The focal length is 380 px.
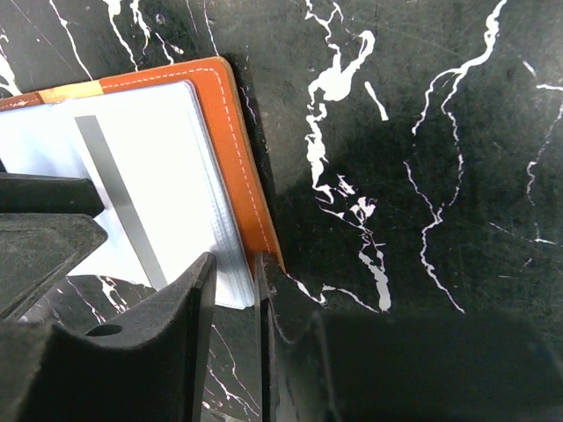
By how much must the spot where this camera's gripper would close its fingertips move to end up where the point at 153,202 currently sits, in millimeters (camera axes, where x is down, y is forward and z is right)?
(-23, 3, -33)

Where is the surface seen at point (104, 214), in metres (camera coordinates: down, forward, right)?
(0.001, 0.170, -0.082)

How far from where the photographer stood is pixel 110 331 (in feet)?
0.222

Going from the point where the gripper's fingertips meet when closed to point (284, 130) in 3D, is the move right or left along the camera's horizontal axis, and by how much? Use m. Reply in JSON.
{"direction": "right", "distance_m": 0.020}

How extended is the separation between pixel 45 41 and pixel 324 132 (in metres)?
0.121

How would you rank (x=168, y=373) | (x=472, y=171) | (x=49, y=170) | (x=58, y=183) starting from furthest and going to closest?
(x=49, y=170) > (x=58, y=183) > (x=472, y=171) > (x=168, y=373)

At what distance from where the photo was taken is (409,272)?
4.98 inches

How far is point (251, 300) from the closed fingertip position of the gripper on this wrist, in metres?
0.026

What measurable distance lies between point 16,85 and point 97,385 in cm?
17.9

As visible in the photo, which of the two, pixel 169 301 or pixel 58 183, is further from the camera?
pixel 58 183

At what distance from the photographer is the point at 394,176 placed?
0.111 metres

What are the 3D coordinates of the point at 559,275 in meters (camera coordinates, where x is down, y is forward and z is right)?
(0.017, 0.106, 0.073)

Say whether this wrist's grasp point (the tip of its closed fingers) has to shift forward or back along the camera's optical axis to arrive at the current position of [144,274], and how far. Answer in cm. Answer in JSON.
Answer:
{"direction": "forward", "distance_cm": 3.5}

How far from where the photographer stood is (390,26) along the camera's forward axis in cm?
9.2

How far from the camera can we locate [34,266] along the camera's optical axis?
0.128 metres

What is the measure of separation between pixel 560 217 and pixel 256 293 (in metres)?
0.102

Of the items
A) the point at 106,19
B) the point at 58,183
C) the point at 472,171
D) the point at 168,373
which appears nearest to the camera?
the point at 168,373

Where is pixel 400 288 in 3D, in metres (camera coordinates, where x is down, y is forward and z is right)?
(0.026, 0.132, 0.040)

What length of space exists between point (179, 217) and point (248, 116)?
0.052m

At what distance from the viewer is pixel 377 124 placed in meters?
0.106

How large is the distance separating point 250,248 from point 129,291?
0.386ft

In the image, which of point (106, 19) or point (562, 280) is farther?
point (106, 19)

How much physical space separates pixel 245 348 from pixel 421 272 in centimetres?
11.1

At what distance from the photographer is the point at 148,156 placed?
0.458ft

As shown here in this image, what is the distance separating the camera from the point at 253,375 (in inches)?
8.28

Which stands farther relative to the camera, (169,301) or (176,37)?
(176,37)

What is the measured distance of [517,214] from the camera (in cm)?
10.2
